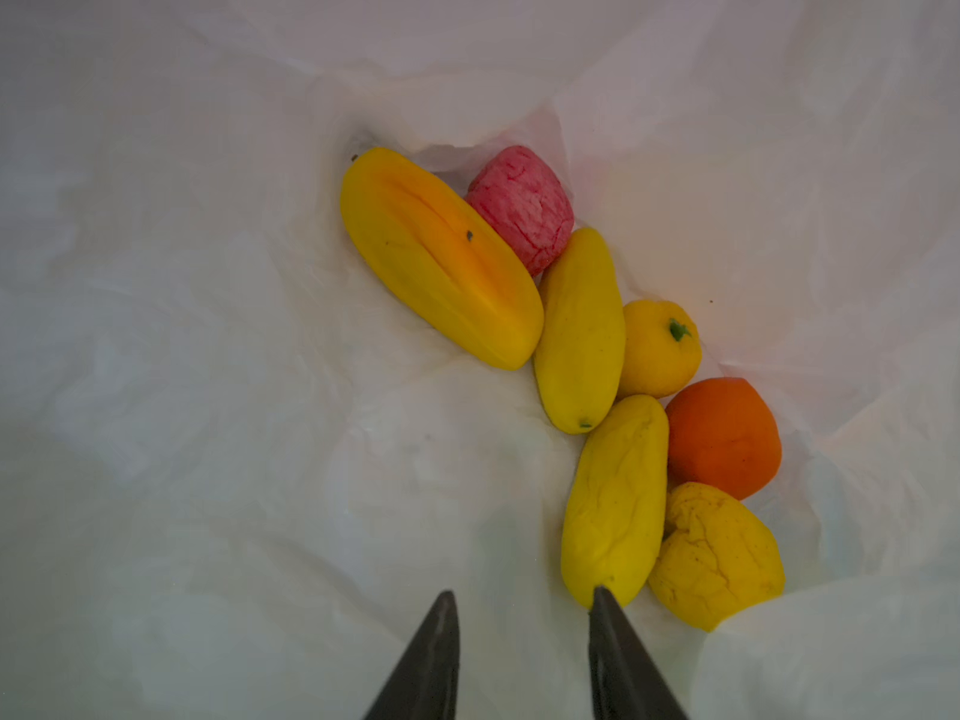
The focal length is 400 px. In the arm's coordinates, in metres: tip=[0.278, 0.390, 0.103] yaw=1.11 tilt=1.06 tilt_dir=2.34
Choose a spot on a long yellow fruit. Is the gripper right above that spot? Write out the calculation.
Long yellow fruit: at (617, 499)
Where the gripper would land: (409, 608)
Error right in the image ≈ 0.084 m
Error up in the image ≈ 0.044 m
Image right, in the arm's axes = (cos(yaw), sin(yaw)) = (cos(1.11), sin(1.11)) = (0.445, 0.896)
Image up, in the arm's axes = (-sin(yaw), cos(yaw)) = (-0.896, 0.445)
Move = error right × image right + error up × image up = 0.084 × (0.445, 0.896) + 0.044 × (-0.896, 0.445) = (-0.002, 0.095) m
Target = tip + move = (0.278, 0.390) + (-0.002, 0.095) = (0.276, 0.485) m
Distance to move = √((-0.002)² + 0.095²) = 0.095 m
Lined up (within 0.02 m)? 0.095 ≥ 0.02, so no
